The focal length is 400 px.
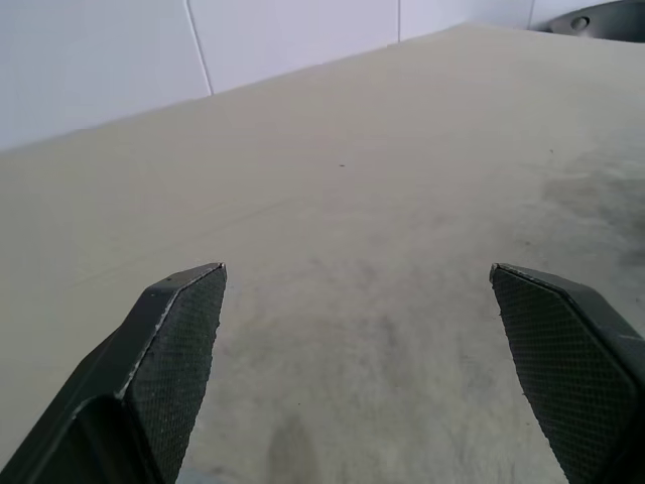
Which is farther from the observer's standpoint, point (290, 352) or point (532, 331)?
point (290, 352)

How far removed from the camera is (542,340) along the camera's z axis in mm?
80

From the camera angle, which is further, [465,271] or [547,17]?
[547,17]

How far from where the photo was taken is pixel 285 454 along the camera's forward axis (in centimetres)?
18.1

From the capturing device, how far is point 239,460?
0.592 ft

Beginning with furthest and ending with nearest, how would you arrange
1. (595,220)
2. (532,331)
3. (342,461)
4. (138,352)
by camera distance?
(595,220) > (342,461) > (532,331) > (138,352)

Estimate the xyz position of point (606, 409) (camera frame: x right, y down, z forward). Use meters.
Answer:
(0.046, 0.026, 0.062)

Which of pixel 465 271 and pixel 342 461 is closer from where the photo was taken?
pixel 342 461

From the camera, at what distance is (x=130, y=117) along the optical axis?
56.1 centimetres

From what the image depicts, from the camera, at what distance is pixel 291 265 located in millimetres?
275

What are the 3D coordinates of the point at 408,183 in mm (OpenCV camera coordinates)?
(76, -52, 335)

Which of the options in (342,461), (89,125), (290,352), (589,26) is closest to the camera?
(342,461)

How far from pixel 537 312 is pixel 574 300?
0.034ft

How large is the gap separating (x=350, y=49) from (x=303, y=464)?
66.7 cm

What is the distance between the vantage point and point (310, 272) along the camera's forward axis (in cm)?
26.7

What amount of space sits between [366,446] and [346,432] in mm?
11

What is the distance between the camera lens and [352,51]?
2.247 feet

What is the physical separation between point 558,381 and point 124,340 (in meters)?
0.078

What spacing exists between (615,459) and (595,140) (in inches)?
14.83

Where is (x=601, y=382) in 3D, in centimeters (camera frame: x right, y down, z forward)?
(4.6, 2.2, 6.3)

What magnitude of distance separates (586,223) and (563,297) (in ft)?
0.796

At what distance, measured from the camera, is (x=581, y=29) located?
0.808 metres

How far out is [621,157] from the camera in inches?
12.88
